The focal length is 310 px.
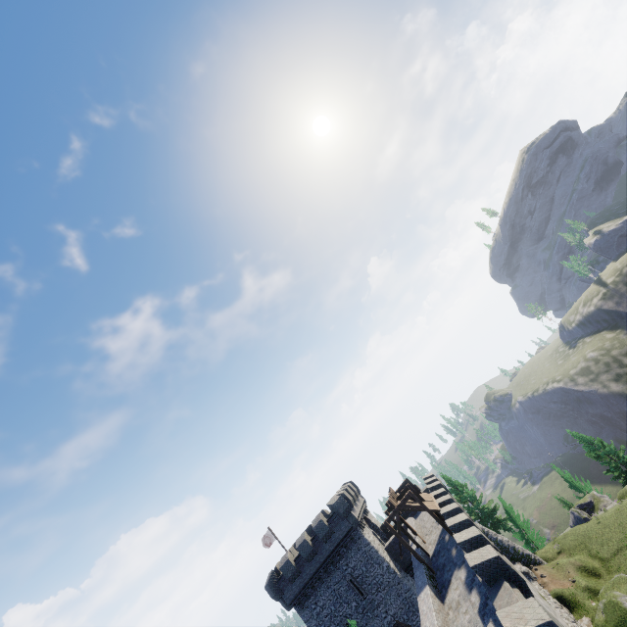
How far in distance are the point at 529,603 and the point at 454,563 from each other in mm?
12632

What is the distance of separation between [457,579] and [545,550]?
81.5ft

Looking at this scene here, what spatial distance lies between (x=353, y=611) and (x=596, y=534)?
80.9 ft

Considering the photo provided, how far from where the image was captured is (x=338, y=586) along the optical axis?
31.1 m

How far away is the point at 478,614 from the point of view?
14.7m

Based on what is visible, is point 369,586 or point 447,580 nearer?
point 447,580

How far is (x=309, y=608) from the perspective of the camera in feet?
102

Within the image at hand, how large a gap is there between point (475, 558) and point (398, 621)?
75.7ft

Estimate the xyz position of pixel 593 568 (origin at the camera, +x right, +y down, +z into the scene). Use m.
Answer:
(24.62, 22.46, 27.59)

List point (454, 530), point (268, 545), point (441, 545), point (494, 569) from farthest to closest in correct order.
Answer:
1. point (268, 545)
2. point (441, 545)
3. point (454, 530)
4. point (494, 569)

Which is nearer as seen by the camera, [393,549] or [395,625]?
[395,625]

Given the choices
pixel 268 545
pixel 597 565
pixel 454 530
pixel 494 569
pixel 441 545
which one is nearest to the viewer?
pixel 494 569

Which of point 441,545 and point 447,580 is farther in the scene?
point 441,545

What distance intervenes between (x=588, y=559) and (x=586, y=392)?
6277cm

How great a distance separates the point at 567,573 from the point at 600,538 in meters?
5.37

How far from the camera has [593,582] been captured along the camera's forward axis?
26078 millimetres

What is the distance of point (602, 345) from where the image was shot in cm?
7988

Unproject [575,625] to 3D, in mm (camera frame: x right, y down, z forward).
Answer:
(18312, 21804, 21906)

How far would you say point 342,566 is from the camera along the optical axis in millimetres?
31578

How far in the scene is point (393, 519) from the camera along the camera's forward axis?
83.5ft

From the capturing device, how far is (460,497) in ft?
125

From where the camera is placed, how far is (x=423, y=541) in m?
27.0

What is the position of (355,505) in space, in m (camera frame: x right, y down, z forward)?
(4.86, 22.38, 36.62)
